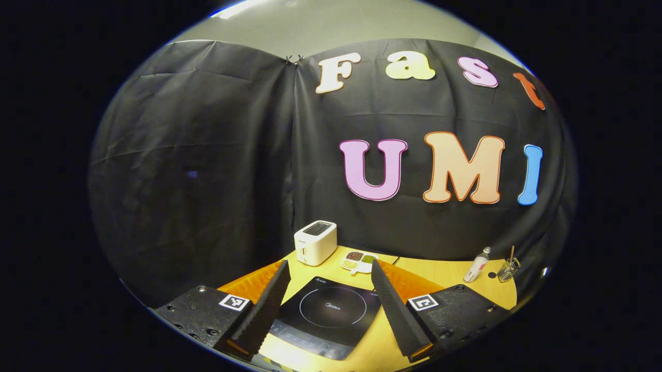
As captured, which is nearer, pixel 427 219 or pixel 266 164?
pixel 427 219

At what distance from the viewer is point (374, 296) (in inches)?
15.84

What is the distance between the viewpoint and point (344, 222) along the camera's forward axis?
0.721 meters

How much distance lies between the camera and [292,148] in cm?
79.0

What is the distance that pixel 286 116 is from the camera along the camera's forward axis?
74.9cm

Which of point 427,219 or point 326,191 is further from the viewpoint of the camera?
point 326,191

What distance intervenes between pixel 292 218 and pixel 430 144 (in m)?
0.743

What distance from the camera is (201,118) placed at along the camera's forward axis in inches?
16.31

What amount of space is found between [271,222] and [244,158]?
36.4 centimetres

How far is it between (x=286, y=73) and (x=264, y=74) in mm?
143

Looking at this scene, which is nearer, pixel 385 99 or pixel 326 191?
pixel 385 99

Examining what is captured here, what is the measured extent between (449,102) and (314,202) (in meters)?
0.765

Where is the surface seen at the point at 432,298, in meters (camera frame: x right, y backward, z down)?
(0.059, -0.062, 0.072)

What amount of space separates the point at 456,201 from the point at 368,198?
0.356 m

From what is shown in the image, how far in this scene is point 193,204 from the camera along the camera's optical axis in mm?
434

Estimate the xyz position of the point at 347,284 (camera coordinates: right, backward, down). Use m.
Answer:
(0.060, -0.514, 0.400)

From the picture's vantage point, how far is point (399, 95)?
1.609 feet

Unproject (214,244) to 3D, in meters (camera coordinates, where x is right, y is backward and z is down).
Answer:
(-0.457, -0.498, 0.246)

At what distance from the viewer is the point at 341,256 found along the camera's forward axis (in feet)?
2.319

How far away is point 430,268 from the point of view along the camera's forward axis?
0.522m

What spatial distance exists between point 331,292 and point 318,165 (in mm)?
578
